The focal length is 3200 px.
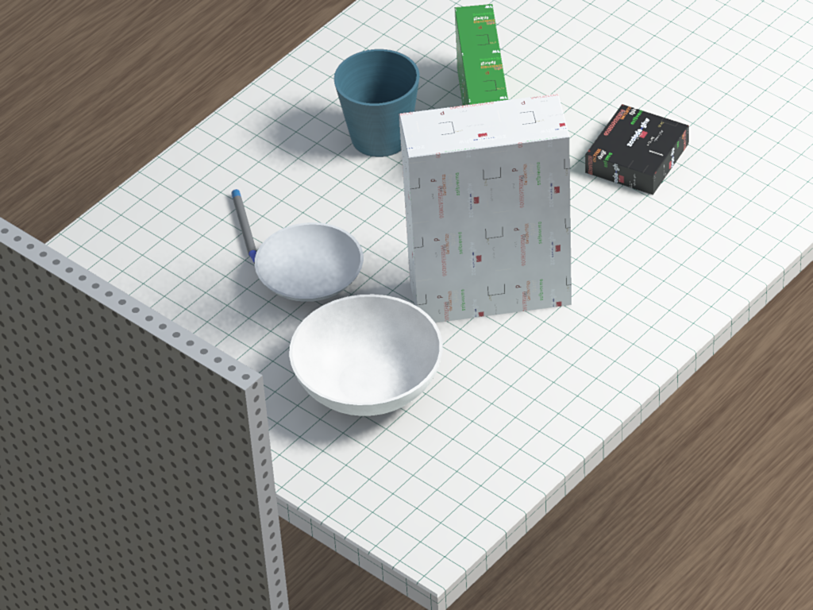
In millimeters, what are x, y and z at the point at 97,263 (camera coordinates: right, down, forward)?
(-310, -42, 3212)

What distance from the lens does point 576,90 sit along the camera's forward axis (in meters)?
3.363

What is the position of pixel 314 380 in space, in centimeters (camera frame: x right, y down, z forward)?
(-8.8, 7.2, 306.3)

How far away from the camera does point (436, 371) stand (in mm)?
3027

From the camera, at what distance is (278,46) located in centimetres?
486.5

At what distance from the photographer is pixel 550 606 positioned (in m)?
4.069

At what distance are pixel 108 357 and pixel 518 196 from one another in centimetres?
59.1

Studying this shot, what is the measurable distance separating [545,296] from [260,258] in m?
0.287

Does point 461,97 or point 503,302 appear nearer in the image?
point 503,302

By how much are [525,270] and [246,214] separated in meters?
0.319

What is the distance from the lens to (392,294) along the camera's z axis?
3162mm

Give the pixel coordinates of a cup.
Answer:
(376, 98)

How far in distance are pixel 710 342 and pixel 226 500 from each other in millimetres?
697

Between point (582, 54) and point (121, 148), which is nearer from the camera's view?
point (582, 54)

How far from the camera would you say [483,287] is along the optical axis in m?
3.106

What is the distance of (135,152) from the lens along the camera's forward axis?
4710mm

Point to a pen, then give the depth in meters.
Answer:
[244, 224], 3.229 meters

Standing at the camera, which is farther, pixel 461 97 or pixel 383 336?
pixel 461 97

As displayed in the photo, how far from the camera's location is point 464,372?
3.083 meters
